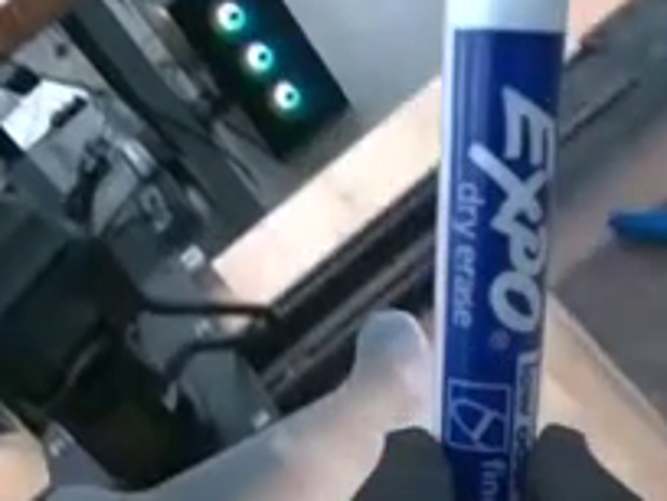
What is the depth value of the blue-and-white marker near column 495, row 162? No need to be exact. roughly 93mm
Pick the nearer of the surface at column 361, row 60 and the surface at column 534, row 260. the surface at column 534, row 260
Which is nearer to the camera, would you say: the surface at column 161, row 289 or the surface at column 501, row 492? the surface at column 501, row 492
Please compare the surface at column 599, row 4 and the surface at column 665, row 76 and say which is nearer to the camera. the surface at column 665, row 76
